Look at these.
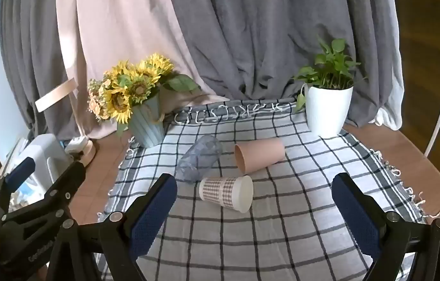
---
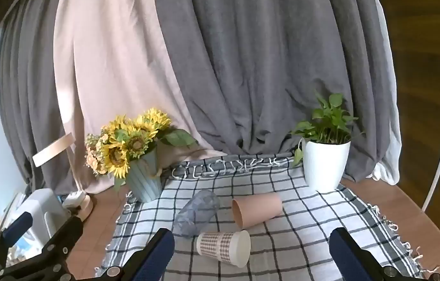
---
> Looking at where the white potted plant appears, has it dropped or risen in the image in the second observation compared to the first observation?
Dropped
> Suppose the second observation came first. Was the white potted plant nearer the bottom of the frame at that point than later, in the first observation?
Yes
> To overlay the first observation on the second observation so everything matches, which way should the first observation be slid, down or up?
Down
